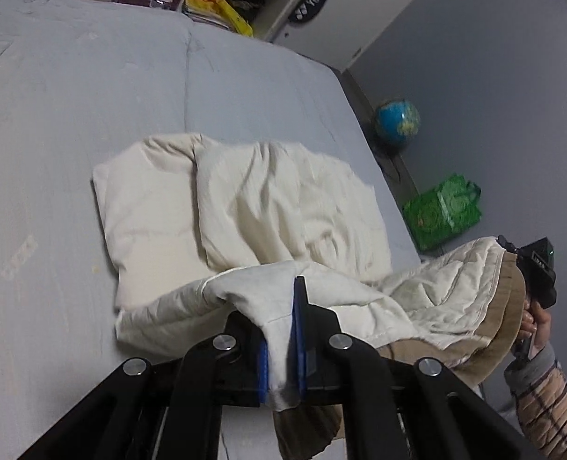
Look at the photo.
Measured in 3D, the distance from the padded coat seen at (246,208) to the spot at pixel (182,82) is 0.414 m.
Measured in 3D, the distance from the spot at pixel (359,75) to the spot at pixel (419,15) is 0.768 m.
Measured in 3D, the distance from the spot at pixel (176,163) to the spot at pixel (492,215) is 1.629 m.
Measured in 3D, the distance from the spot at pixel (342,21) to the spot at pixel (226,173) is 2.106 m.
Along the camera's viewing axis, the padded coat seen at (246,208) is 0.354 m out.
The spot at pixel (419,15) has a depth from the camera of 1.581 m.
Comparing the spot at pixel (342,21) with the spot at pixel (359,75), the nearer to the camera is the spot at pixel (342,21).
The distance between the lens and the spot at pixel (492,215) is 1.325 m.
